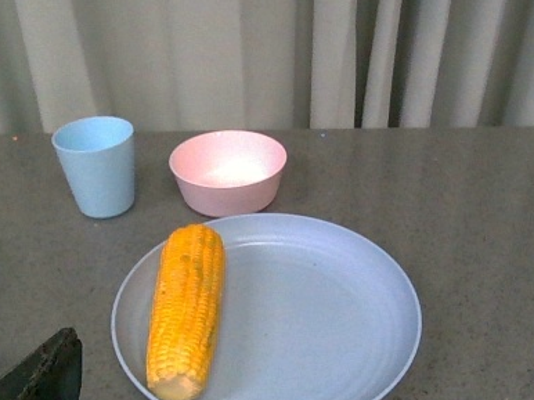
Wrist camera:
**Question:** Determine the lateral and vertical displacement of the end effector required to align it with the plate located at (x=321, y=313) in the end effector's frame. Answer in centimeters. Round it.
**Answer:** right by 4 centimeters, then down by 21 centimeters

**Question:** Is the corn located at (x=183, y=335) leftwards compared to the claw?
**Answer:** yes

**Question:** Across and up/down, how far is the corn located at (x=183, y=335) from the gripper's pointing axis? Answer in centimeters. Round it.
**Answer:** left by 6 centimeters, then down by 17 centimeters

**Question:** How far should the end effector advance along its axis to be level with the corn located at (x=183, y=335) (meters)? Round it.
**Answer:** 0.19 meters

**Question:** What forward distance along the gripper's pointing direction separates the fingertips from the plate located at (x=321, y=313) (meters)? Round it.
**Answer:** 0.26 meters

